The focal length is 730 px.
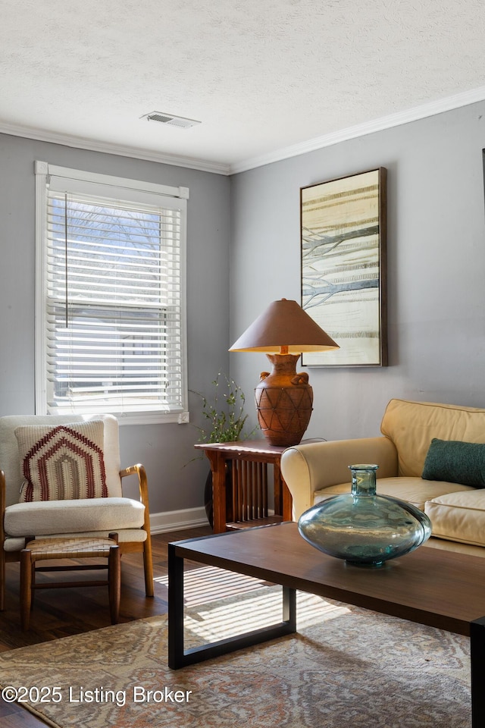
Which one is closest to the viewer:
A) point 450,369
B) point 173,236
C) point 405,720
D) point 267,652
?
point 405,720

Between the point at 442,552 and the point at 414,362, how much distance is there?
1896 millimetres

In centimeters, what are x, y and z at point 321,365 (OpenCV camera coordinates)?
(51, 1, 471)

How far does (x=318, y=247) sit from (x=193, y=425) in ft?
5.06

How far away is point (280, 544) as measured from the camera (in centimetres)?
258

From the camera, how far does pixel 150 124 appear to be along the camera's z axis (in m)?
4.45

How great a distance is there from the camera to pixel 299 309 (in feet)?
13.6

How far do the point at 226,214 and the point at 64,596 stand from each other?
121 inches

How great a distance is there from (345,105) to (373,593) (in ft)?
9.95

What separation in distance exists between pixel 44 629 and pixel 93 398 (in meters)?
1.91

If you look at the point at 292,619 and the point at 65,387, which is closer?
the point at 292,619

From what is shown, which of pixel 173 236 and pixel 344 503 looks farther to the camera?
pixel 173 236

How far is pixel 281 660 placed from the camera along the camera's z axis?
8.70 feet

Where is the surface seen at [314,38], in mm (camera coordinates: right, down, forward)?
(319, -1451, 3264)

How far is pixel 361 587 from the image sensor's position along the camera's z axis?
2016mm

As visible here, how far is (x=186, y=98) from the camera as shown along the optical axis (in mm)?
4004

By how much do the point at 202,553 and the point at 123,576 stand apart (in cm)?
157

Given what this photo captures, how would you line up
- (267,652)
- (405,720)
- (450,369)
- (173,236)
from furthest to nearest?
(173,236) > (450,369) > (267,652) > (405,720)

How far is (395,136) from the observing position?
4.36m

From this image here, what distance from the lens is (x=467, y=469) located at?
11.2 feet

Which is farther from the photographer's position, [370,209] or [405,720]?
[370,209]

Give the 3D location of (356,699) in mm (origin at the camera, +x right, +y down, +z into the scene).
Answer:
(363, 1068, 2330)

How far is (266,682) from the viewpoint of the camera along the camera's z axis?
2.45 meters
